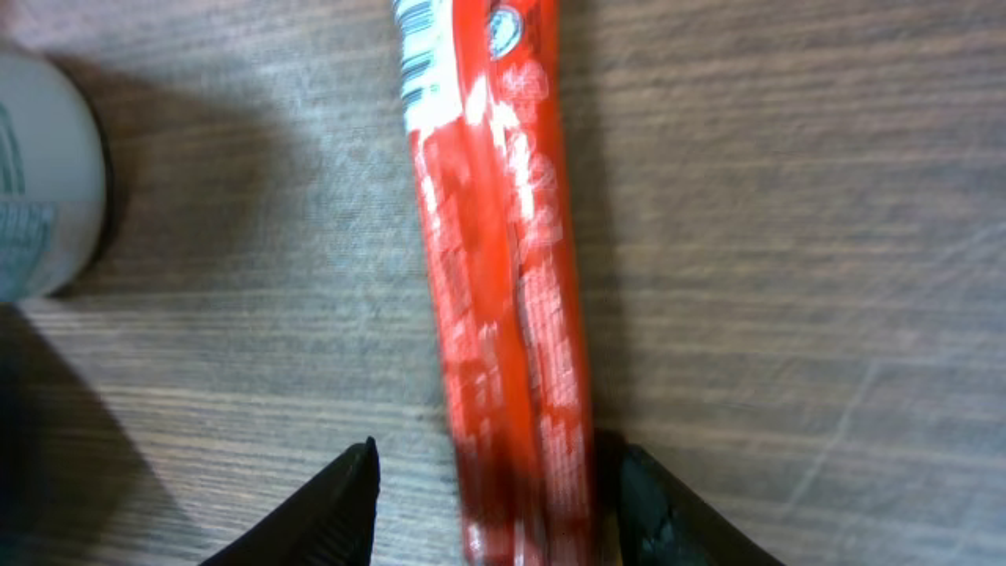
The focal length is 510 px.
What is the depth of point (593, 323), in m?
0.10
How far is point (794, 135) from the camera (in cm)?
8.4
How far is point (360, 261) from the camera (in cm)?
11.0
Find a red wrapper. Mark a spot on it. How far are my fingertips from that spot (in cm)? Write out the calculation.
Where the fingertips would meet: pixel (496, 468), depth ≈ 9.5 cm
Red wrapper: pixel (480, 46), depth ≈ 8.6 cm
Ahead = object depth - fingertip depth = 8.6 - 9.5 = -0.9 cm
Right of the fingertips ≈ -0.3 cm
Down from the fingertips ≈ -7.4 cm
Distance = √(ahead² + right² + down²) = √((-0.9)² + (-0.3)² + (-7.4)²) = 7.5 cm
